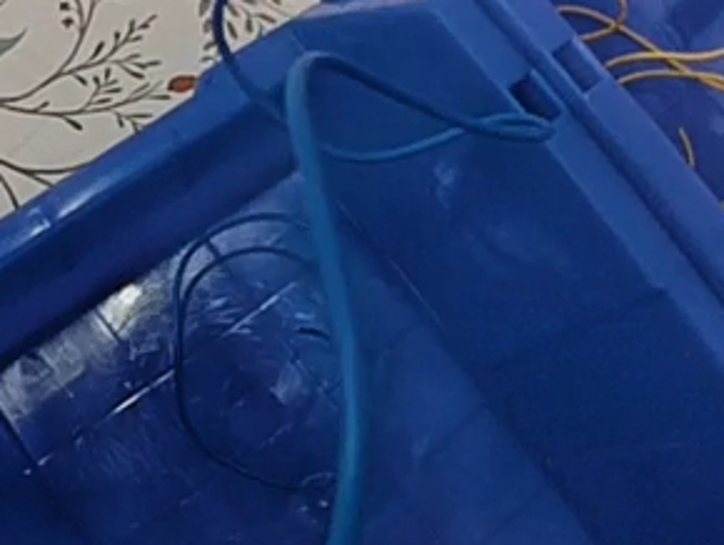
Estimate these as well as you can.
- farther target (the surface at (717, 38), the surface at (23, 368)): The surface at (717, 38)
- farther target (the surface at (248, 273), the surface at (121, 161)): The surface at (248, 273)
- depth to the surface at (220, 378): 9.9 in
- camera-to-surface at (385, 426) distance: 10.2 in
- range to the surface at (453, 321): 10.1 in
- the surface at (453, 321) to the surface at (385, 426) dist: 1.5 in
